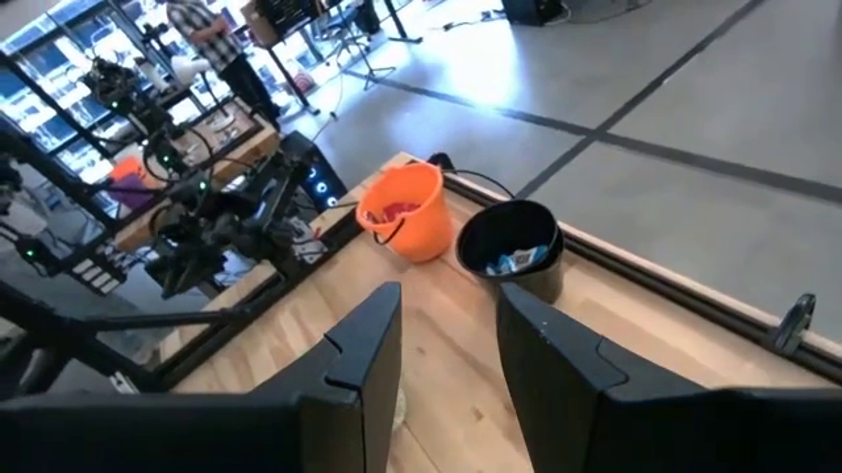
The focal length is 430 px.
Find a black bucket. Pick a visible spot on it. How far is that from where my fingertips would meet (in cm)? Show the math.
Where the fingertips would meet: at (460, 308), depth ≈ 10.9 cm
Black bucket: at (509, 227), depth ≈ 64.2 cm
Forward = object depth - fingertip depth = 64.2 - 10.9 = 53.3 cm
Right of the fingertips ≈ 12.5 cm
Down from the fingertips ≈ -2.9 cm
Distance = √(forward² + right² + down²) = √(53.3² + 12.5² + (-2.9)²) = 54.8 cm
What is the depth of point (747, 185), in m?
1.602
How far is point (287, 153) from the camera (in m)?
1.035
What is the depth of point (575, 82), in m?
2.651
